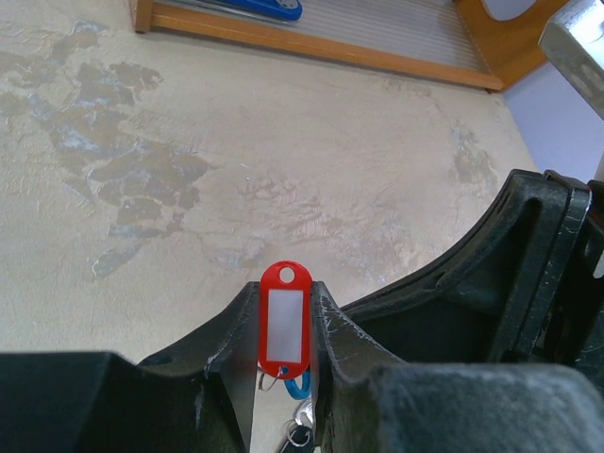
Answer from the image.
> Straight-line distance, pixel 294,252 to pixel 562,47 (centimeters)?
22.2
> Am I right that pixel 562,47 is closer to the camera than pixel 587,131, or not?
yes
> How far does the camera sit from pixel 372,269 (centimeters)?
33.6
> the depth at pixel 513,319 (centimeters)?
10.5
> For the log: distance between pixel 196,189 and pixel 513,319 (centimeters)?
23.6
> Distance between pixel 587,131 and pixel 462,115 please
(Unit: centimeters)
17.9
> Can you tell how far pixel 294,252 is from the camera (centimeters)?
30.4
> Ranking pixel 196,189 and pixel 462,115 by distance from the camera, which comes out farther?
pixel 462,115
